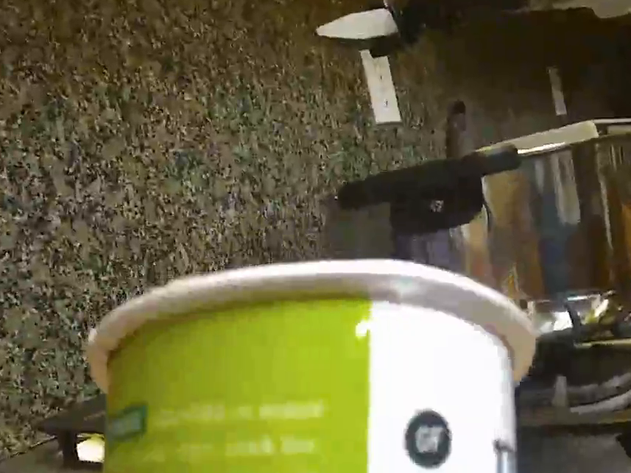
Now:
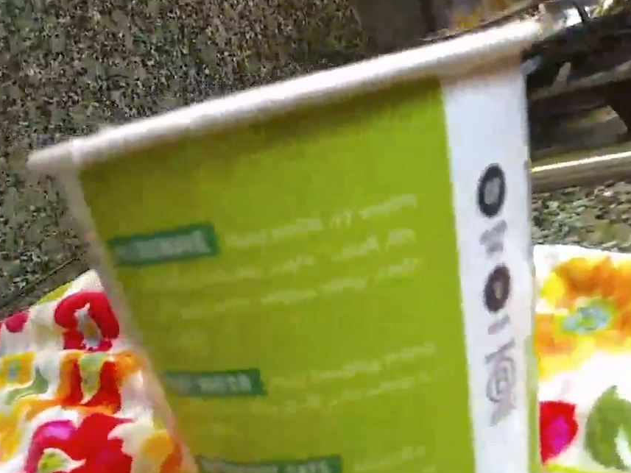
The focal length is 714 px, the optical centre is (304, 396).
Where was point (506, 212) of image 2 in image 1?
moved
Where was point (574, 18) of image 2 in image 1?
[564, 322]
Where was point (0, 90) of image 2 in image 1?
out of view
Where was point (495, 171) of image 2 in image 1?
moved
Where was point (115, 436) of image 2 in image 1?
out of view
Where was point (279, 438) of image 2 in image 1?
moved
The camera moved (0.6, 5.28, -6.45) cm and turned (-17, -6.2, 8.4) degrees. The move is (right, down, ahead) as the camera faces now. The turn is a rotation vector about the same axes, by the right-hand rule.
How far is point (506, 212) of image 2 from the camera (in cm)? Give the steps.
Same point in image 1: it moved, so can't triangulate
Depth ≈ 10.0 cm
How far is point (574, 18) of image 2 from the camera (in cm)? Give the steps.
Same point in image 1: (564, 322)
Lens distortion: too large to triangulate
Depth ≈ 40.8 cm
